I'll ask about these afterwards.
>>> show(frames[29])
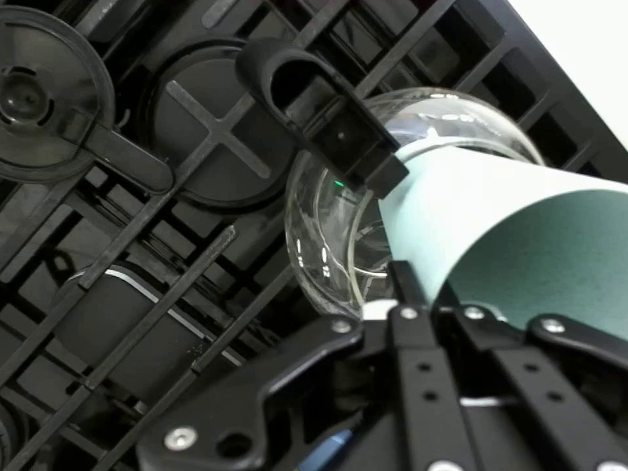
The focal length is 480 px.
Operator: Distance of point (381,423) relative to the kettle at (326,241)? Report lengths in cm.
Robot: 18.0
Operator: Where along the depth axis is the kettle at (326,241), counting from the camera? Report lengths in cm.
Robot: 26.7
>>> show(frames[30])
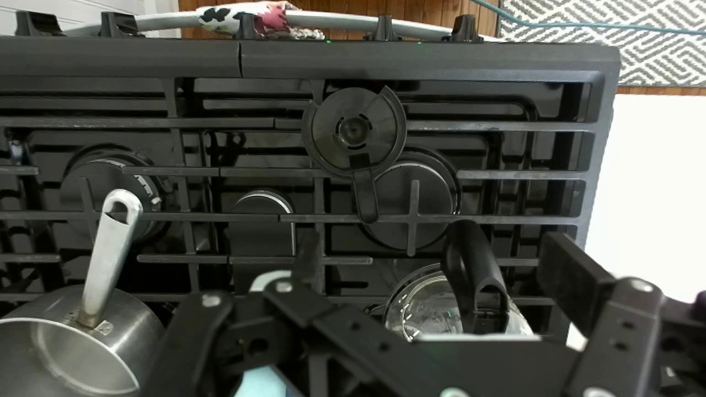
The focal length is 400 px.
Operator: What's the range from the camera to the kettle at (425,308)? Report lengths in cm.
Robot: 39.7
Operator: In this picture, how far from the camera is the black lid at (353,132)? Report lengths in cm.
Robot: 39.9
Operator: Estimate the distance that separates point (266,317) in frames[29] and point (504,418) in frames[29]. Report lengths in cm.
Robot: 30.7
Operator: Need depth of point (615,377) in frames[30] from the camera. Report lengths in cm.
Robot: 7.3
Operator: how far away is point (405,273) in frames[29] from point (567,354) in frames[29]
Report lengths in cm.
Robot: 5.6
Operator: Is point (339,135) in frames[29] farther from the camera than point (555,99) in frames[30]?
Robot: No
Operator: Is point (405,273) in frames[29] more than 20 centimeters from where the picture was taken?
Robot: No
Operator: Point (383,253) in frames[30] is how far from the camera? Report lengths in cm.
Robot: 48.6
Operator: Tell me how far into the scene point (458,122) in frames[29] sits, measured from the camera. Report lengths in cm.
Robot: 23.3
